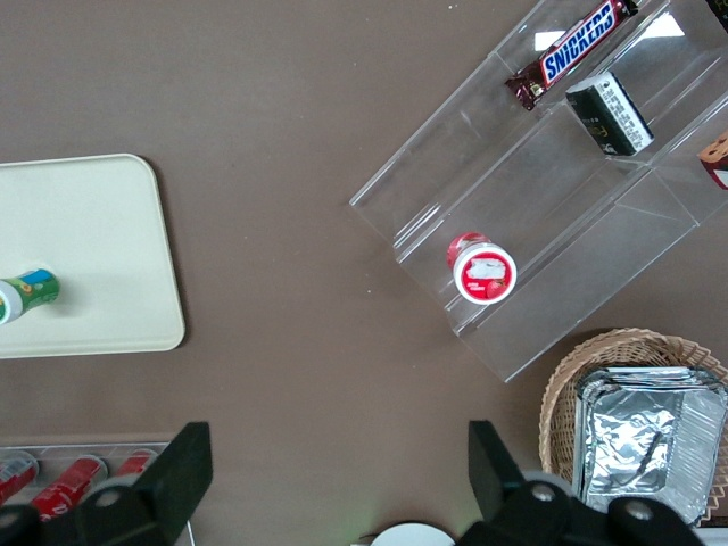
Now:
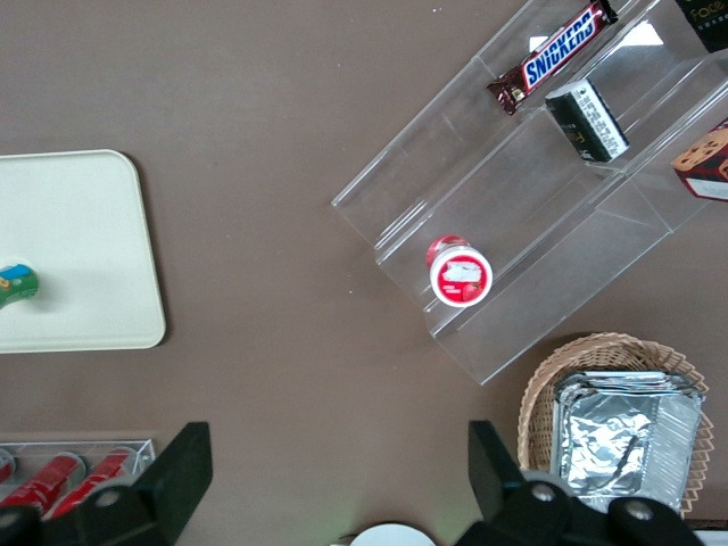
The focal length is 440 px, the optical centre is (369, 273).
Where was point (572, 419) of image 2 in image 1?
[595, 415]
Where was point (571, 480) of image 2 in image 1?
[594, 477]
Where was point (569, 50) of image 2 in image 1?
[588, 44]
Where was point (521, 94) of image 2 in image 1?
[540, 90]
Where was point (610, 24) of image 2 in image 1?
[630, 16]
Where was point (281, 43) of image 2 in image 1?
[297, 44]
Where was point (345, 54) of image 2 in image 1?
[361, 52]
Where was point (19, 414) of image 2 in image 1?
[42, 417]
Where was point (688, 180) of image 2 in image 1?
[716, 172]
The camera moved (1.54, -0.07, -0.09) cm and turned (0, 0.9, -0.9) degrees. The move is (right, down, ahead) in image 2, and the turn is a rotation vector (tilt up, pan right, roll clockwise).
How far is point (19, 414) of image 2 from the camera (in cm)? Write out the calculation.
Match in image 1: (42, 417)
Lens distortion: small
With the camera's turn undone = (42, 417) rotated by (0, -0.9, 0.9) degrees = (29, 413)
Parallax in x = 29 - 19 = 10 px
Pixels from centre = 29 - 369 = -340 px
Depth = (focal length × move right - pixels from centre × move ahead) / parallax = (440 × 1.54 - (-340) × (-0.09)) / 10 = (677.6 - 30.6) / 10 = 647 / 10 = 64.7 cm
